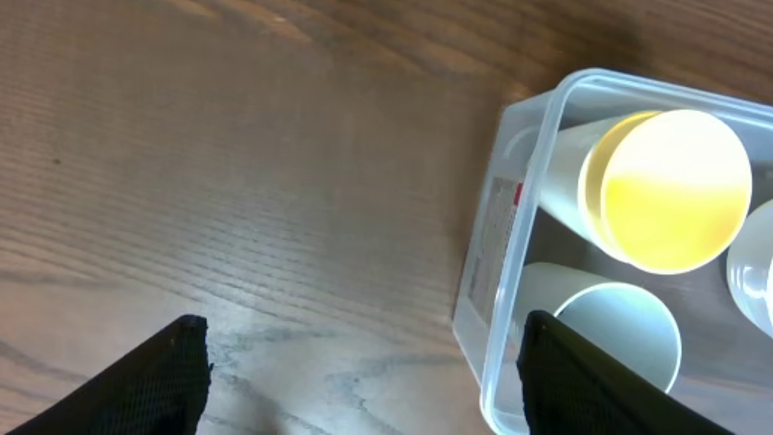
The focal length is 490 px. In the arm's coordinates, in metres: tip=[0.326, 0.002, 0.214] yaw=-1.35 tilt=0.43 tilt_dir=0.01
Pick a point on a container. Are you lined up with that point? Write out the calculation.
Container: pixel (734, 366)
Where the gripper would land: (320, 203)
Error right in the picture ~ 0.302 m
Error up in the picture ~ -0.120 m
Picture right, in the arm's axes = (cos(yaw), sin(yaw)) = (cos(-1.35), sin(-1.35)) = (0.219, -0.976)
Picture up, in the arm's axes = (-sin(yaw), cos(yaw)) = (0.976, 0.219)
Move = error right * picture right + error up * picture up = 0.302 * (0.219, -0.976) + (-0.120) * (0.976, 0.219) = (-0.051, -0.321) m
Target = tip + move = (0.326, 0.002) + (-0.051, -0.321) = (0.275, -0.319) m
Distance to move = sqrt((-0.051)**2 + (-0.321)**2) = 0.325 m
Lined up (within 0.02 m)? 0.325 >= 0.02, so no
